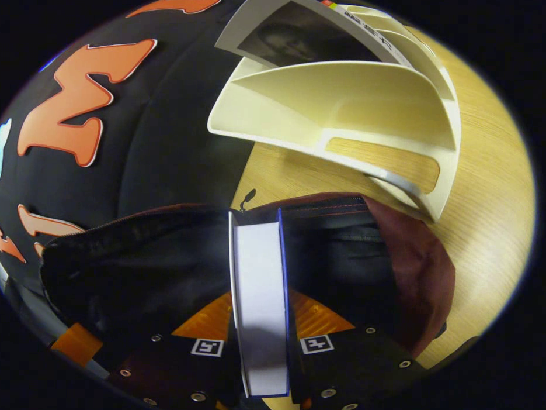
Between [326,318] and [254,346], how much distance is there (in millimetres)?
51

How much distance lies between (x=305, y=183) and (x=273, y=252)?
0.725ft

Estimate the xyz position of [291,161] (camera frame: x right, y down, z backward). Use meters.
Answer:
(0.039, -0.100, -0.370)

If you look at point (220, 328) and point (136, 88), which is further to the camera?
point (136, 88)

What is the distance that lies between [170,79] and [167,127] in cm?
13.0

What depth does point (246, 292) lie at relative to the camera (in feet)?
0.369

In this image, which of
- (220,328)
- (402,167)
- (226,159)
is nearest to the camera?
(220,328)

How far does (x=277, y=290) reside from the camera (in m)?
0.113

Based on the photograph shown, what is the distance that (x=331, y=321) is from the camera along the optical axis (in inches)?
3.42

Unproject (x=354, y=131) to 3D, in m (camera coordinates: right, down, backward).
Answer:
(0.124, -0.124, -0.244)

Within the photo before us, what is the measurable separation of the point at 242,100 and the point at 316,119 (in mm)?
119

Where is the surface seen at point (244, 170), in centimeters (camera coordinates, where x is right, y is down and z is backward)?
(-7.8, -11.1, -52.0)

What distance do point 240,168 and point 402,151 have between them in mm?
410

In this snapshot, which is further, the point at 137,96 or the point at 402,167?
the point at 137,96

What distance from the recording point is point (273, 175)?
0.411 metres

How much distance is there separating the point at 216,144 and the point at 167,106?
0.542ft

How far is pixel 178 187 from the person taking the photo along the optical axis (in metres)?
0.414

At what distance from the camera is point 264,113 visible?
0.232m

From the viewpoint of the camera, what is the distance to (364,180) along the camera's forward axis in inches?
9.09

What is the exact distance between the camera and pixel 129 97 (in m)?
0.235

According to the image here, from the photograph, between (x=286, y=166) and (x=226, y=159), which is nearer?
(x=286, y=166)

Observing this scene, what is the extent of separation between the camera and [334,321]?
0.086 metres

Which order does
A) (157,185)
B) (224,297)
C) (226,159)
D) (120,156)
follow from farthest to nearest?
1. (226,159)
2. (157,185)
3. (120,156)
4. (224,297)
